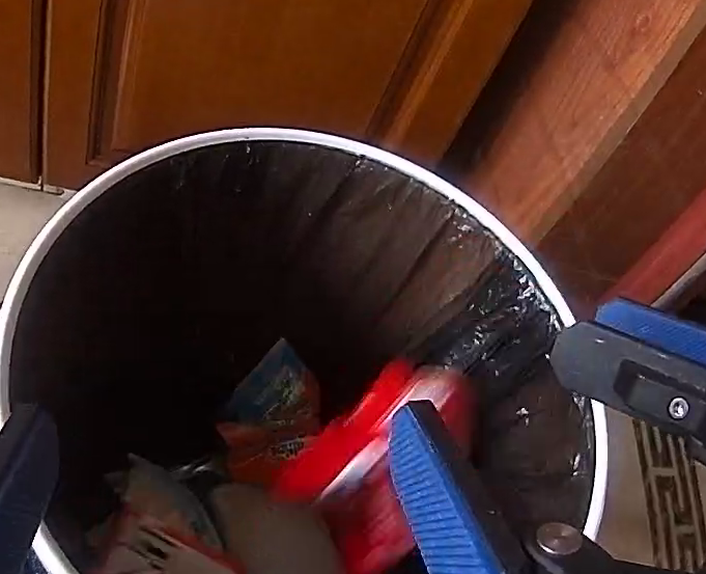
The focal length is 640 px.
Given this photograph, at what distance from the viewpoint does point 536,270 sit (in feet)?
0.799

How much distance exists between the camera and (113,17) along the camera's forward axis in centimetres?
54.9

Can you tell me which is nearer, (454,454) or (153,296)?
(454,454)

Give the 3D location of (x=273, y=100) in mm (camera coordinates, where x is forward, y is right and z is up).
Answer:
(650, -80, 194)

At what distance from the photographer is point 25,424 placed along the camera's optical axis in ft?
0.323

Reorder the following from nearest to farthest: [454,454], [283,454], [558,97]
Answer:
[454,454], [283,454], [558,97]

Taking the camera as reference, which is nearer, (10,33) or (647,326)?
(647,326)

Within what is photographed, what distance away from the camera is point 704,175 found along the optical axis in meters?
0.447

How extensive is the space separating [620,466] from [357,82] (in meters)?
0.685

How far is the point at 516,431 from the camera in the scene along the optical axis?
0.248m

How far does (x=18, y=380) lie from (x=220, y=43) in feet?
1.656

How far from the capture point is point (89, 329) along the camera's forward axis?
0.215m

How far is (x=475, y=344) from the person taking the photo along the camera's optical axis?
0.266 metres

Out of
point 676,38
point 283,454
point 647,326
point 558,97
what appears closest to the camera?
point 647,326

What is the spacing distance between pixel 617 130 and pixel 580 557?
0.560 metres

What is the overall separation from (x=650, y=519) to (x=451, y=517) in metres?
0.962

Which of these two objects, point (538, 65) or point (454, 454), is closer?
point (454, 454)

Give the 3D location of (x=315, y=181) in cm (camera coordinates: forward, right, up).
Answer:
(25.3, -1.4, 4.2)

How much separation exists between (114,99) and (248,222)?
0.462 meters

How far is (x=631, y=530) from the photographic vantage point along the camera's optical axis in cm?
85.3

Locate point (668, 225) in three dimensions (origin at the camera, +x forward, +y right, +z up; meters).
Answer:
(0.484, 0.262, 0.045)

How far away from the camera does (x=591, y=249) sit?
579mm

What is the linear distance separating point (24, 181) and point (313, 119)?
37.1cm
